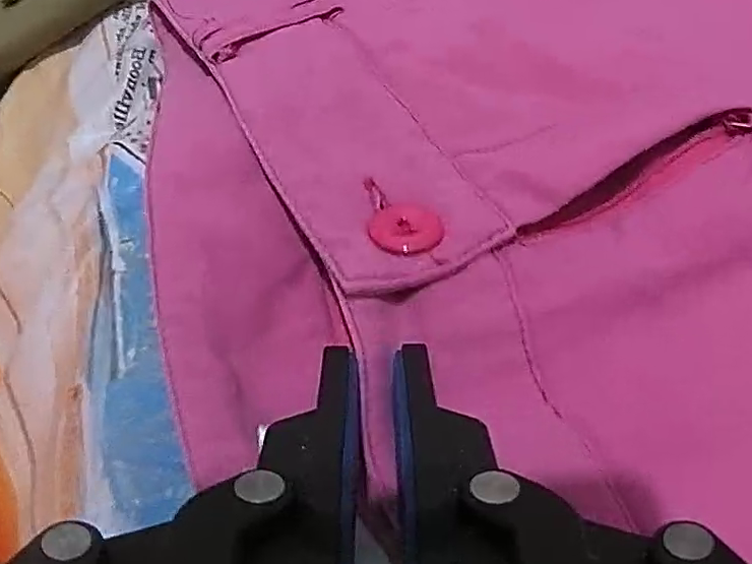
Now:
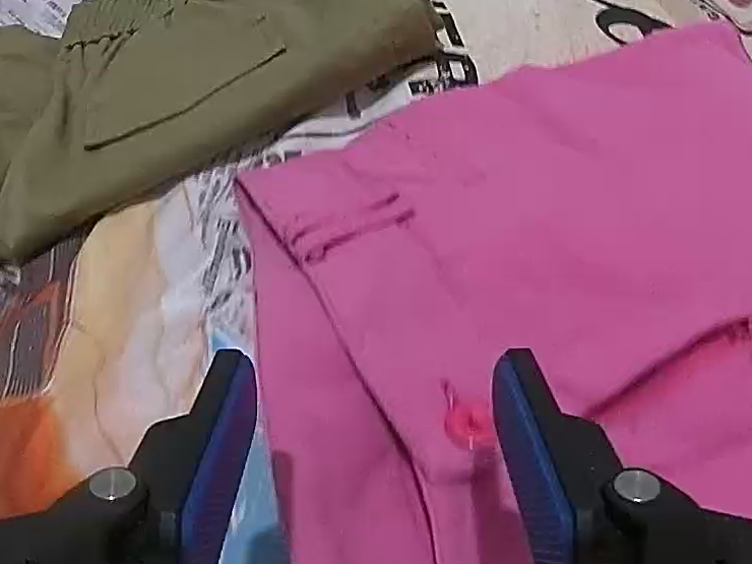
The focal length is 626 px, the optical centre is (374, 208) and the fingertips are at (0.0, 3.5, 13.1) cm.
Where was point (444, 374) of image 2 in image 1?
[369, 171]
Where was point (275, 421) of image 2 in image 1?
[163, 235]
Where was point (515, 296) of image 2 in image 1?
[462, 90]
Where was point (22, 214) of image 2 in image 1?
out of view
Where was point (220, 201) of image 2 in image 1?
[137, 32]
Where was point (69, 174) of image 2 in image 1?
out of view
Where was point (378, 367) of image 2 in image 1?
[289, 165]
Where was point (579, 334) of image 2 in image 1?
[542, 129]
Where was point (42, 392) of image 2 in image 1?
out of view
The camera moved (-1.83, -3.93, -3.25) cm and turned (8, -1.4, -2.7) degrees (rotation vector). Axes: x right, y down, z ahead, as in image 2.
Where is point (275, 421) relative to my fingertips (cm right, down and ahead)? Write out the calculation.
In image 1: (163, 235)
Lens distortion: too large to triangulate
Estimated depth ≈ 17.6 cm
Right of the camera ≈ -2.9 cm
Down from the camera ≈ 6.3 cm
Offset = (right, down, depth) - fingertips = (-2.9, 6.3, 17.6) - (0.0, 3.5, 13.1) = (-2.9, 2.8, 4.5) cm
Would closing now pinch that exact spot? no
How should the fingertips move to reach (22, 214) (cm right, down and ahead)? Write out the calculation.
In image 1: out of view, so can't triangulate
Estimated depth ≈ 29.6 cm
Right of the camera ≈ -18.8 cm
Down from the camera ≈ 0.4 cm
Offset = (right, down, depth) - fingertips = (-18.8, 0.4, 29.6) - (0.0, 3.5, 13.1) = (-18.8, -3.1, 16.5) cm
Would closing now pinch that exact spot? no
